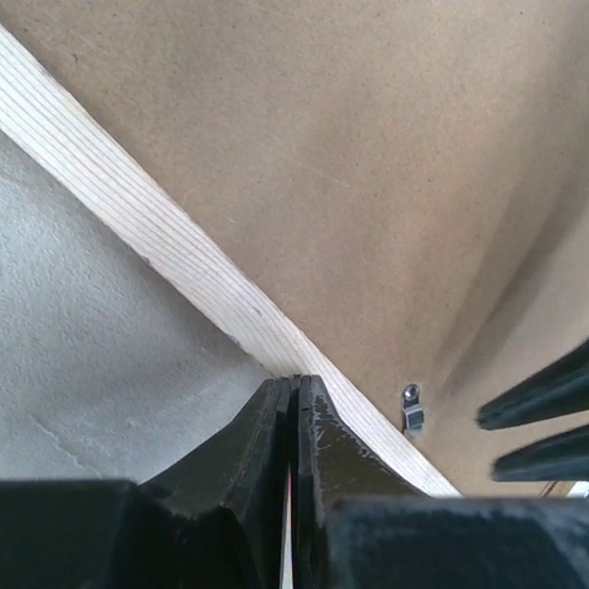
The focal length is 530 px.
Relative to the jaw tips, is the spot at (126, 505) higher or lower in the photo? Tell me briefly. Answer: The spot at (126, 505) is lower in the photo.
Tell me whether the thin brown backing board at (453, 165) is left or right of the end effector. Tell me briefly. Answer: I'd say right.
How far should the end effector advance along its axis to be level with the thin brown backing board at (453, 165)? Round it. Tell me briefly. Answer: 7cm more.
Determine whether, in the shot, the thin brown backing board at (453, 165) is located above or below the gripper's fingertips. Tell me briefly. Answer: In the shot, the thin brown backing board at (453, 165) is above the gripper's fingertips.
